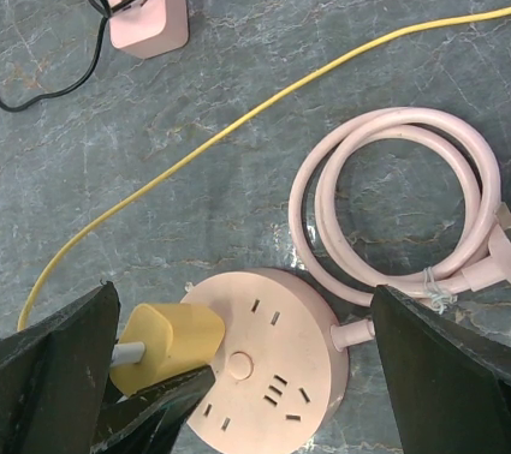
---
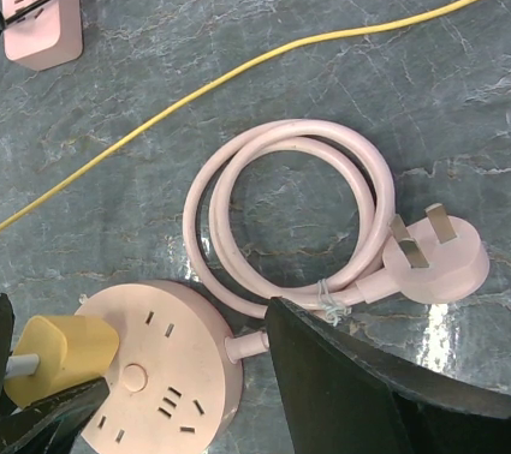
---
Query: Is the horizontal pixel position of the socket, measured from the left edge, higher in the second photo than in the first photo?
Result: No
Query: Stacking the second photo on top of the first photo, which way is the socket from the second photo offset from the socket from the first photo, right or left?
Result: Left
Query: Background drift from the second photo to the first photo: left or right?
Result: Right
